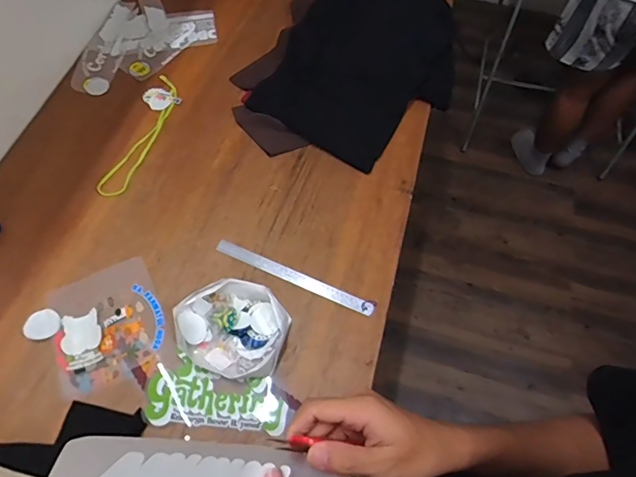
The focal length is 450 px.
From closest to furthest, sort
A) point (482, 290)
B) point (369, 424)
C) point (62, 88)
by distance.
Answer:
1. point (369, 424)
2. point (62, 88)
3. point (482, 290)

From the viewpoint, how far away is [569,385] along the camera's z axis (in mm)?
1571

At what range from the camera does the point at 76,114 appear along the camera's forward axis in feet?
3.491

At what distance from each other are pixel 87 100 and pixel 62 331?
22.94 inches

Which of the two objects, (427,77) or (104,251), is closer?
(104,251)

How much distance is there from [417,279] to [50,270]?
1254mm

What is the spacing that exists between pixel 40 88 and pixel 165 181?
41.6 centimetres

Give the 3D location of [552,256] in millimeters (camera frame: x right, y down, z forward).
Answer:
(947, 72, 1806)

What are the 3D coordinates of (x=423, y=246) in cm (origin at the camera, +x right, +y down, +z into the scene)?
(41.3, 3.2, 174.8)

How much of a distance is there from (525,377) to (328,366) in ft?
3.578

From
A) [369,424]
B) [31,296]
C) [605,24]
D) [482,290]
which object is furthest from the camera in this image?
[482,290]

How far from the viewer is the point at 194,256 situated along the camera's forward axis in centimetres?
89.7

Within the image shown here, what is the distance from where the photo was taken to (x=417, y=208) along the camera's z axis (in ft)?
5.836

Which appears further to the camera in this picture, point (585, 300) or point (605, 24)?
point (585, 300)

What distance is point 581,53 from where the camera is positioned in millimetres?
1429

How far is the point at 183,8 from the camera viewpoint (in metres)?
1.288

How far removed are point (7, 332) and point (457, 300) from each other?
1415mm

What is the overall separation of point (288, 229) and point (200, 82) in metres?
0.472

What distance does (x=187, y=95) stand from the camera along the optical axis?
1097mm

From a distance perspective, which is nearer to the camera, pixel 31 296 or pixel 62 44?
pixel 31 296

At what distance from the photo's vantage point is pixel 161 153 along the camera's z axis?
101.5 cm

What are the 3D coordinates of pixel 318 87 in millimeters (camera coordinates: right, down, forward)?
(2, -367, 1087)

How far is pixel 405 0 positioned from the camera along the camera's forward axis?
1117 millimetres
